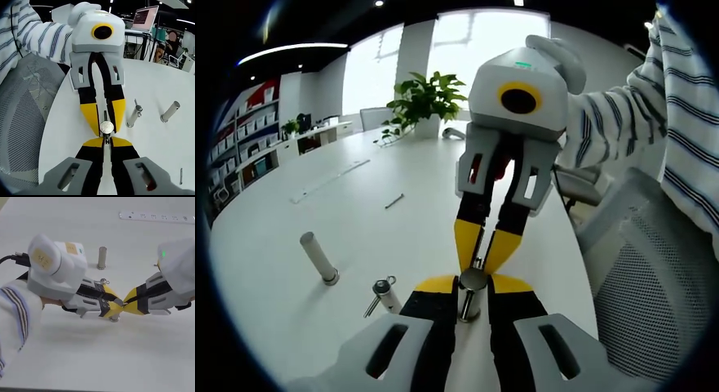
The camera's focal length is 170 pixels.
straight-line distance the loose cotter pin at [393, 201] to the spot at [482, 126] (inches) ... 8.9
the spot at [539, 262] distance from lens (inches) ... 8.2
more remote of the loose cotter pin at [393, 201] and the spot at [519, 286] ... loose cotter pin at [393, 201]
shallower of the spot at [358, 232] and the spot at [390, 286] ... spot at [390, 286]
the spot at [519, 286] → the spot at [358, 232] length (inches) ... 9.2
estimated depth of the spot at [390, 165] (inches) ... 18.0
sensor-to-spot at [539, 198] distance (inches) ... 5.0
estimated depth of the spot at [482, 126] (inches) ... 5.4
